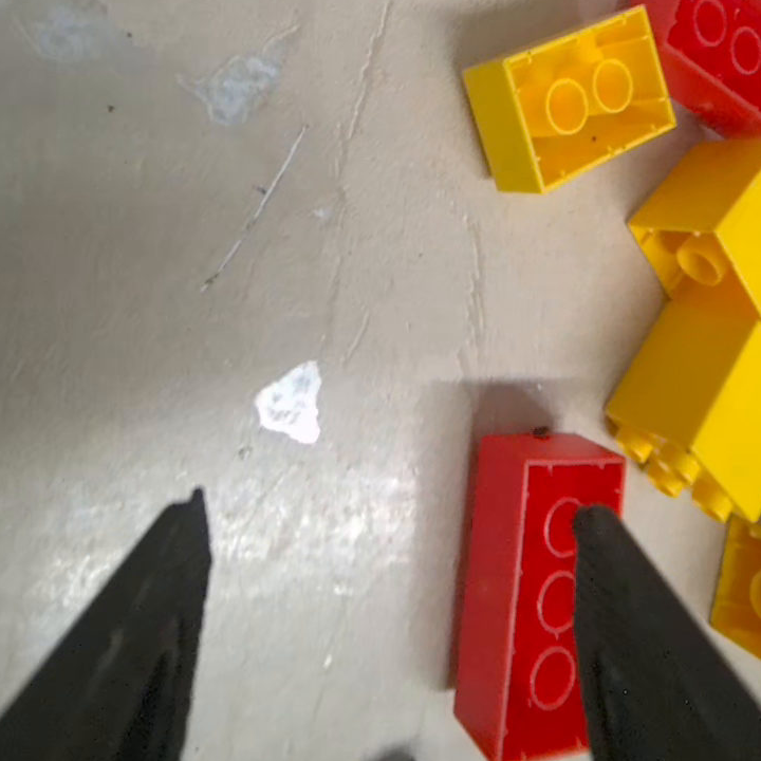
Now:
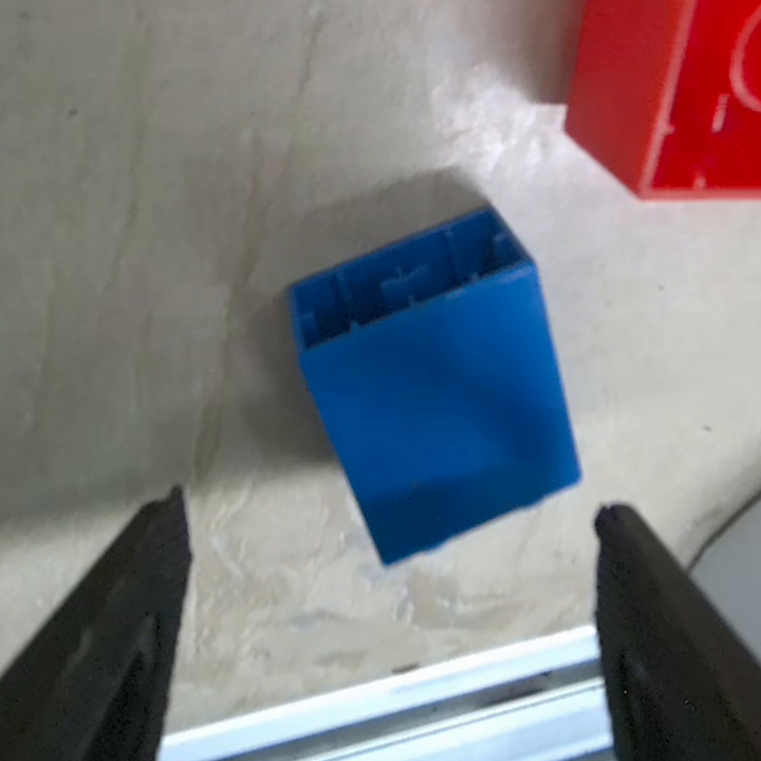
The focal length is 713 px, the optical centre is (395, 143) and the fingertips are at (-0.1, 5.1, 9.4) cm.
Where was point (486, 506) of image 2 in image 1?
out of view
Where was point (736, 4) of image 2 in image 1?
[529, 654]
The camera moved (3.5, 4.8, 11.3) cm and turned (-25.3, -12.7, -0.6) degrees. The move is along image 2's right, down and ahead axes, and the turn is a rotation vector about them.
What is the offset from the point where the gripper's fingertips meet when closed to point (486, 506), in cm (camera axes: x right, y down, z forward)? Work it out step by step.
Same point in image 1: out of view, so can't triangulate
Depth by eye ≈ 10.1 cm
Right of the camera ≈ 1.3 cm
Down from the camera ≈ 4.8 cm
From the fingertips = (right, down, depth) - fingertips = (1.3, 4.8, 10.1) - (-0.1, 5.1, 9.4) = (1.4, -0.3, 0.7) cm
Between the fingers? maybe
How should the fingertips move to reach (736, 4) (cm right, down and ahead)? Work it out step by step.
Same point in image 1: (529, 654)
Lens distortion: small, but non-square pixels can throw off triangulation
Depth by eye ≈ 7.6 cm
Right of the camera = (x - centre x) × depth / focal length = (736 - 395) × 7.6 / 713 = 3.6 cm
Down from the camera = (y - centre y) × depth / focal length = (4 - 143) × 7.6 / 713 = -1.5 cm
From the fingertips = (right, down, depth) - fingertips = (3.6, -1.5, 7.6) - (-0.1, 5.1, 9.4) = (3.7, -6.6, -1.8) cm
Between the fingers? no
